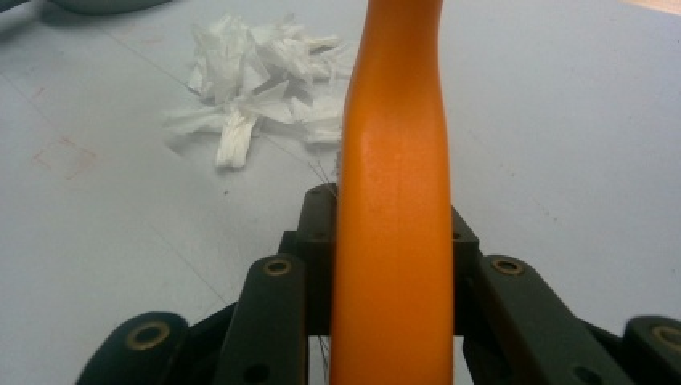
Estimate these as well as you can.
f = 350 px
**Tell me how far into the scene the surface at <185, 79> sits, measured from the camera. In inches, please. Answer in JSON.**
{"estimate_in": 11.3}

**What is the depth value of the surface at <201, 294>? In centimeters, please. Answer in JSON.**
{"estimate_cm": 18.4}

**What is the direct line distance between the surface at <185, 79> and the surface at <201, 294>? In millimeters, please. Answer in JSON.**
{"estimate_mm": 188}

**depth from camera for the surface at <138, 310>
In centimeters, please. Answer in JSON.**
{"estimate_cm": 18.2}

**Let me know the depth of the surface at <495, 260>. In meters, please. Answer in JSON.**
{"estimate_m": 0.075}

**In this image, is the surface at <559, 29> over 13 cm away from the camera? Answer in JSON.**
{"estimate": true}

